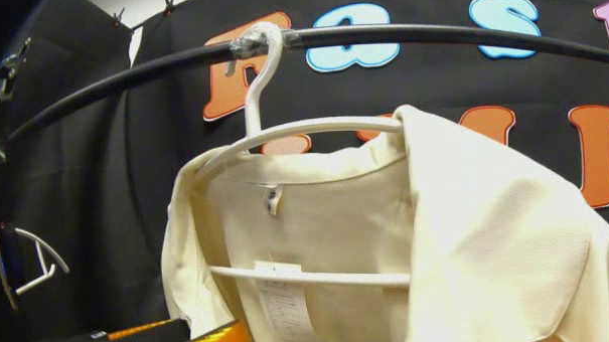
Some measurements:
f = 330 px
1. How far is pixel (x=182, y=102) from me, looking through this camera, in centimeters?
97
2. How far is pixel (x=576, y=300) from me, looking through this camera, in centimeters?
8
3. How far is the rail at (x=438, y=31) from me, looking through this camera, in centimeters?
22
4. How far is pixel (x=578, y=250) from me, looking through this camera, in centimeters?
8
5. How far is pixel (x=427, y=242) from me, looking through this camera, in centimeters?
10
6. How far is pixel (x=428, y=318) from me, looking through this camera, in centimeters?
8
